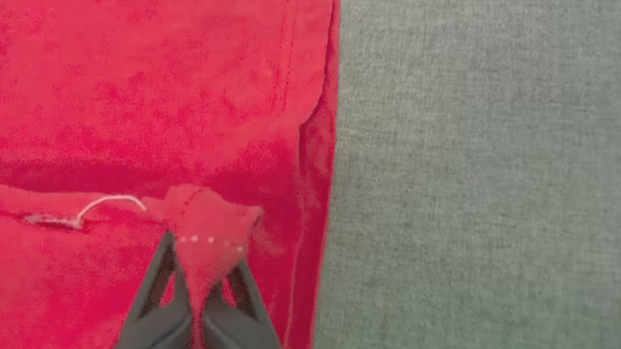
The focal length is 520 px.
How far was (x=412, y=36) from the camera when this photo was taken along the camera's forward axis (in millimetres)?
197

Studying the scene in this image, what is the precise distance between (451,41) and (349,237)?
79mm

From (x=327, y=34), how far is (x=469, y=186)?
7.3 cm

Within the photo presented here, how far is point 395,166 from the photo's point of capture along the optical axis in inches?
6.86

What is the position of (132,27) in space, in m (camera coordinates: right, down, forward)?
(-0.073, -0.062, 0.207)

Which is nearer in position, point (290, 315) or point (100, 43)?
point (290, 315)

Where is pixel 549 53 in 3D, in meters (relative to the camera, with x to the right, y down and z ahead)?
(0.075, -0.039, 0.187)

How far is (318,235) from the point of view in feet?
0.540

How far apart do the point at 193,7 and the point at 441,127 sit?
10.5 cm

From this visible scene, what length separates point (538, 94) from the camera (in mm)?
181

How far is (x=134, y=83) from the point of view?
0.196 meters

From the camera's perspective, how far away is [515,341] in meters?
0.150

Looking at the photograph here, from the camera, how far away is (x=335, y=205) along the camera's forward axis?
0.170 m

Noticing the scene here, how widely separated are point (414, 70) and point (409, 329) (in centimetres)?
8.8

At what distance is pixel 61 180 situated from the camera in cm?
18.1

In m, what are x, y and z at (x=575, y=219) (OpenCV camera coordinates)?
(0.072, 0.013, 0.162)

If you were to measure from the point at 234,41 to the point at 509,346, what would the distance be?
13.5 cm

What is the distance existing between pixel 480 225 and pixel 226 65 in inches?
4.00

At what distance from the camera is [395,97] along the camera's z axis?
185 millimetres
